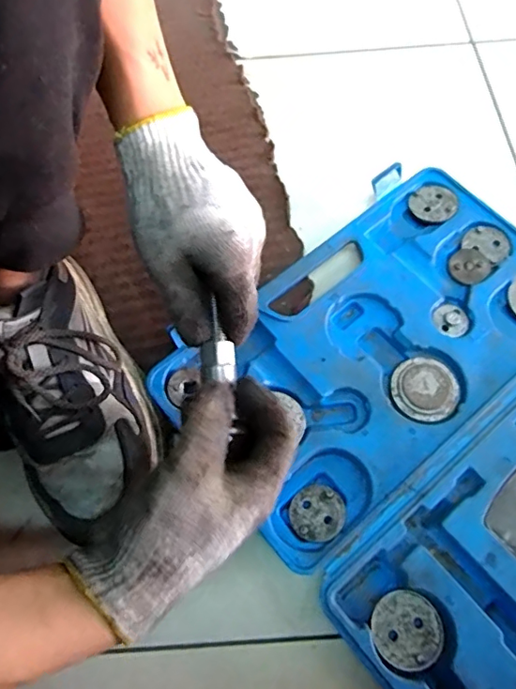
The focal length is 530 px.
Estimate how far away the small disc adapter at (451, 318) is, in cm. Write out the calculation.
Endpoints: (432, 321), (470, 321)
True span ≈ 3.2 cm
Span in pixels = 470 − 432 = 38 px
Distance from the camera = focal length × true span / span in pixels = 530 × 3.2 / 38 = 44.6 cm
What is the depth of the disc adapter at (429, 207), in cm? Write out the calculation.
Endpoints: (407, 204), (458, 204)
True span ≈ 4.9 cm
Span in pixels = 458 − 407 = 51 px
Distance from the camera = focal length × true span / span in pixels = 530 × 4.9 / 51 = 50.9 cm
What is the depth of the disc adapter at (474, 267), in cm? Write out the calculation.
Endpoints: (454, 252), (483, 281)
True span ≈ 3.6 cm
Span in pixels = √((483 − 454)² + (281 − 252)²) = 41 px
Distance from the camera = focal length × true span / span in pixels = 530 × 3.6 / 41 = 46.5 cm
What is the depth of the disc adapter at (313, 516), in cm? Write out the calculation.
Endpoints: (317, 481), (317, 543)
True span ≈ 4.5 cm
Span in pixels = 543 − 481 = 62 px
Distance from the camera = focal length × true span / span in pixels = 530 × 4.5 / 62 = 38.5 cm
